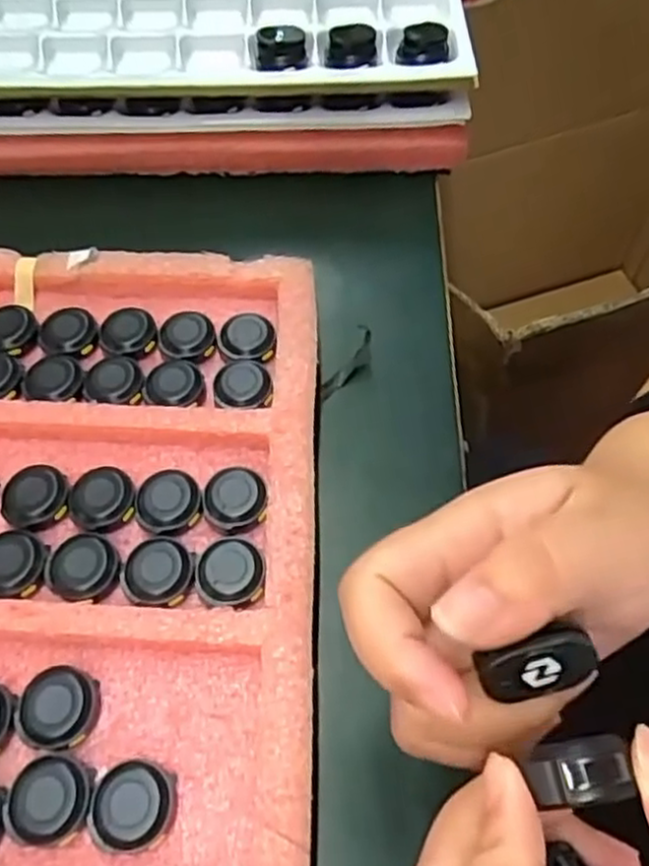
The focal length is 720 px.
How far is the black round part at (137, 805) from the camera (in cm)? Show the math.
Endpoints: (132, 760), (132, 852)
Real size ≈ 3.4 cm
Size in the image = 852 - 760 = 92 px
Depth = focal length × real size / size in the image = 720 × 3.4 / 92 = 26.6 cm
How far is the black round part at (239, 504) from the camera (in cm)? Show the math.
Endpoints: (234, 466), (234, 534)
Real size ≈ 3.1 cm
Size in the image = 534 - 466 = 68 px
Depth = focal length × real size / size in the image = 720 × 3.1 / 68 = 32.8 cm
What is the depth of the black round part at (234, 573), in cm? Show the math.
Endpoints: (231, 537), (231, 608)
Real size ≈ 3.1 cm
Size in the image = 608 - 537 = 71 px
Depth = focal length × real size / size in the image = 720 × 3.1 / 71 = 31.4 cm
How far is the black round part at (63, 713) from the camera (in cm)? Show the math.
Endpoints: (60, 665), (59, 751)
Real size ≈ 3.3 cm
Size in the image = √((60 - 59)² + (751 - 665)²) = 86 px
Depth = focal length × real size / size in the image = 720 × 3.3 / 86 = 27.6 cm
